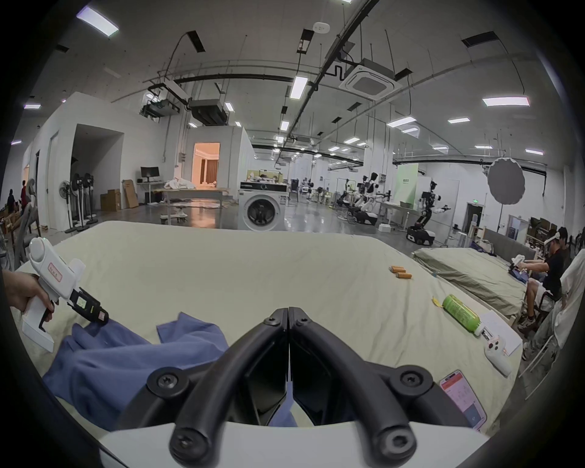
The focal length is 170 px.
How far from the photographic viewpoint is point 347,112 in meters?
7.285

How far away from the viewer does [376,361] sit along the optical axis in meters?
0.248

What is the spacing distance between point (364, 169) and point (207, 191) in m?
6.665

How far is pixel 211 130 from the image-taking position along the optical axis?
220.55 inches

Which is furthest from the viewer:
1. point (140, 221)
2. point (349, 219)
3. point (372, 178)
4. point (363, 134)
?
point (363, 134)

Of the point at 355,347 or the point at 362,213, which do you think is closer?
the point at 355,347

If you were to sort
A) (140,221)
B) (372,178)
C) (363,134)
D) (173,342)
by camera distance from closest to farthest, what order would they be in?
1. (173,342)
2. (140,221)
3. (372,178)
4. (363,134)

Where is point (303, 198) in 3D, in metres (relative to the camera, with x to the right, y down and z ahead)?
(0.496, -1.698, 7.976)

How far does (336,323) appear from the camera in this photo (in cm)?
35.3

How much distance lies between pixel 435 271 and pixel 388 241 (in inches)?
92.06

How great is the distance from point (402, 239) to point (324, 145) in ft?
21.825

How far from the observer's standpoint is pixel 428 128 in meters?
5.798

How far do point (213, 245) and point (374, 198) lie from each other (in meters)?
4.849

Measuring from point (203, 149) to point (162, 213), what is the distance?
408.1 centimetres

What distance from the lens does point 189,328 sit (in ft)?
0.900

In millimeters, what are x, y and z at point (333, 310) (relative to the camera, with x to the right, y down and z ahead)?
(102, 188, 399)

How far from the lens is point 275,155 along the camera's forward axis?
7.788m

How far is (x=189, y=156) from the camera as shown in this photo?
5.723 metres

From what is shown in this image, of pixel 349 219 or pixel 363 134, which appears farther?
pixel 363 134

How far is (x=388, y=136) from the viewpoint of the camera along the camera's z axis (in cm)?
587.2

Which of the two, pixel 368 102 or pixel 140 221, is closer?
pixel 140 221

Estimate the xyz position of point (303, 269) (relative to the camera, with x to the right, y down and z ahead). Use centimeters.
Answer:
(3.7, 12.1, 59.0)

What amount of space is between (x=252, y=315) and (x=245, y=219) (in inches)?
72.47
